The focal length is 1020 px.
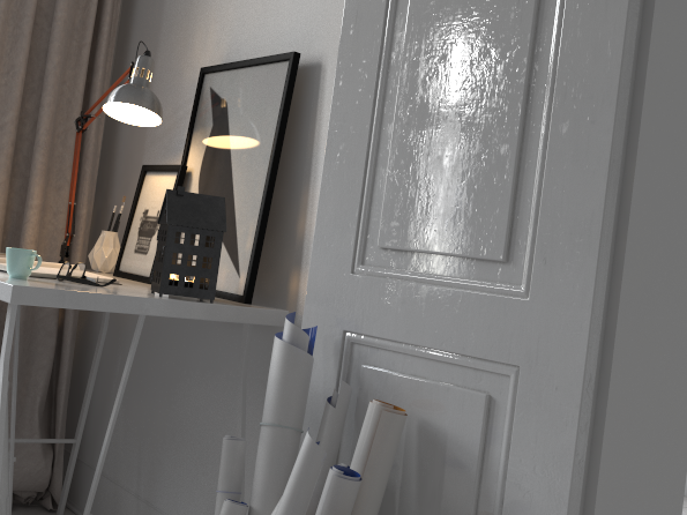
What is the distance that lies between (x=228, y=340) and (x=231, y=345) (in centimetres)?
2

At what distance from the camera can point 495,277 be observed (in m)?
1.76

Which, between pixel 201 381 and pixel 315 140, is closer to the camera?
pixel 315 140

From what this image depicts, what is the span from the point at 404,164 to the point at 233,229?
0.73 metres

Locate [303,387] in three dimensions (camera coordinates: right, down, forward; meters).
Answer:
(-0.08, 0.24, 1.94)

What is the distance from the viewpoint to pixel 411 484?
1.84 metres

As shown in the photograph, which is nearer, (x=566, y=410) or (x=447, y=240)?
(x=566, y=410)

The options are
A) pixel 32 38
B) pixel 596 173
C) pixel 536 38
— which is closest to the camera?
pixel 596 173

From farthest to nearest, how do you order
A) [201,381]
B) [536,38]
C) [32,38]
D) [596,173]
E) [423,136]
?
[32,38] > [201,381] > [423,136] > [536,38] > [596,173]

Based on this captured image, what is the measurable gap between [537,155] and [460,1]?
1.15ft

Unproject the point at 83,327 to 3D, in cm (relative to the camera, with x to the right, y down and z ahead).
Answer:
(-87, 23, 345)

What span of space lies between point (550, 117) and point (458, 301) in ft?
1.17

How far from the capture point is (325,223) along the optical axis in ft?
6.79

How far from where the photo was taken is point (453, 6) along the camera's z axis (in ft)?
6.17

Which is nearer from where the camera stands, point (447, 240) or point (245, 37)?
point (447, 240)

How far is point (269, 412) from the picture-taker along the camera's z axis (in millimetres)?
1932

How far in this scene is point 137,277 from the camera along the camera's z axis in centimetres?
282

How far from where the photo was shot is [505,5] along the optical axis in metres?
1.79

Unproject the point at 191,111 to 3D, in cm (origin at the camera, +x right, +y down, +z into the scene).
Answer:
(-45, -43, 298)

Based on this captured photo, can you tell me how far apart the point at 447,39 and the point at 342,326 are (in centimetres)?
58

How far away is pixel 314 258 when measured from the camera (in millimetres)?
2083

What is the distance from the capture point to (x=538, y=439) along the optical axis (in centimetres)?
166

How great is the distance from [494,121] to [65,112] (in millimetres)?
1930
